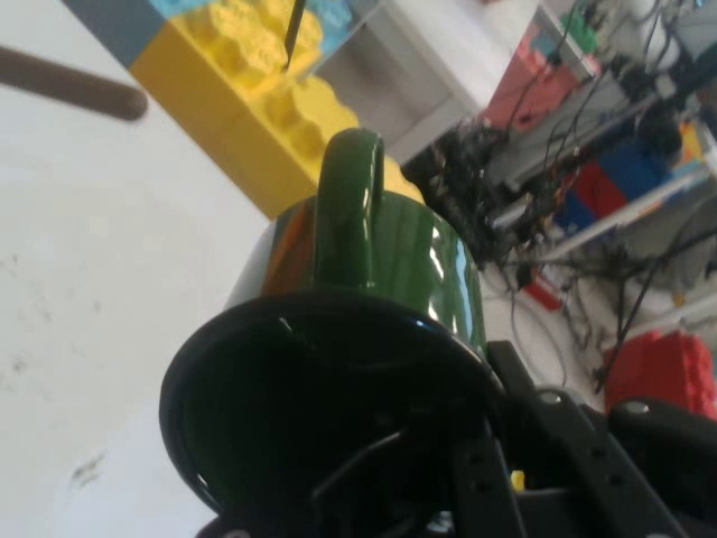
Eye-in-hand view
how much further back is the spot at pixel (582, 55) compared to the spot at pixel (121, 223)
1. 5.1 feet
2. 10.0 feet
1. 5.1 feet

